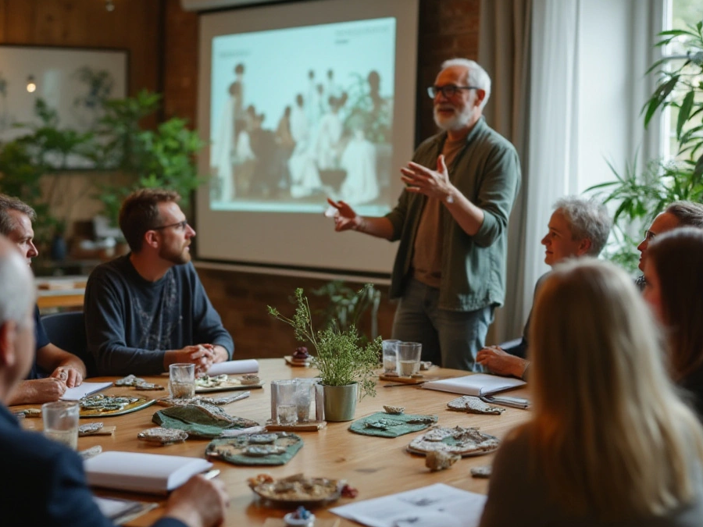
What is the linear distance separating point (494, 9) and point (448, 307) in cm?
174

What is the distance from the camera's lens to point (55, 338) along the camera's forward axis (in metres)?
2.97

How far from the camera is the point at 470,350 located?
3.55m

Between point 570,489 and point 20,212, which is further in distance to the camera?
point 20,212

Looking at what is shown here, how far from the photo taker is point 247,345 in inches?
242

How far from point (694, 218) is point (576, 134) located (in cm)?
187

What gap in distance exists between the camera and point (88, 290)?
117 inches

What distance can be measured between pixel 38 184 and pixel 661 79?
4.33 m

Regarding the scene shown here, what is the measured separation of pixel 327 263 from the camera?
5.42m

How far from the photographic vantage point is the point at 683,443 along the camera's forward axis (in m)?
1.25

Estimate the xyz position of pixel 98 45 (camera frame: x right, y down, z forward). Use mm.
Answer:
(-1825, -1571, 6762)

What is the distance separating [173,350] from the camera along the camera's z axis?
303 centimetres

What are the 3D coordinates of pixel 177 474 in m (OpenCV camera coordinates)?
(-0.31, 0.38, 1.67)

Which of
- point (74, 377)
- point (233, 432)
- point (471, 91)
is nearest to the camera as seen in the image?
point (233, 432)

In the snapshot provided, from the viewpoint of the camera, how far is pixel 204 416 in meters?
2.15

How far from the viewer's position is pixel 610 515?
122 cm

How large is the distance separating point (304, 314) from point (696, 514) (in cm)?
116

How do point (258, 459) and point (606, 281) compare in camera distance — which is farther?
point (258, 459)

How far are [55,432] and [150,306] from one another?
50.2 inches

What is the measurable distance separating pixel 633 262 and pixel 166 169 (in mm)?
3152

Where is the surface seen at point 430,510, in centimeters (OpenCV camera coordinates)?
(13, 42, 157)

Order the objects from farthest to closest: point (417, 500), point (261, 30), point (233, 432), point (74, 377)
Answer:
point (261, 30), point (74, 377), point (233, 432), point (417, 500)

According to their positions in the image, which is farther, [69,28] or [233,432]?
[69,28]
